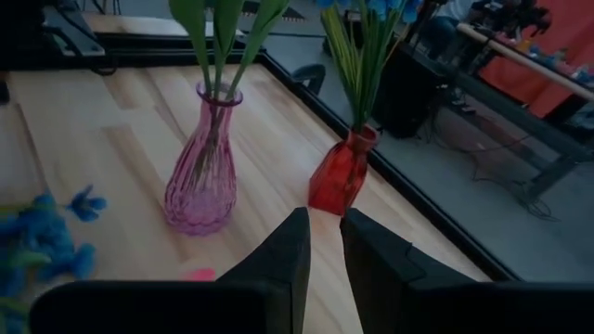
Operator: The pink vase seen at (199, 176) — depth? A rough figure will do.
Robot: 262 millimeters.
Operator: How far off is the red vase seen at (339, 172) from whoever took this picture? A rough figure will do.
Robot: 344 millimeters.
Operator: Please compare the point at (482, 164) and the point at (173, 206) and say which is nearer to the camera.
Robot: The point at (173, 206).
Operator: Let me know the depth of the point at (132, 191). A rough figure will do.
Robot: 306 millimeters.
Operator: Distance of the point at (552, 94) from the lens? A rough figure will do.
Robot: 2453 millimeters.
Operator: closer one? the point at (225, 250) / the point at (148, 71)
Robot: The point at (225, 250).
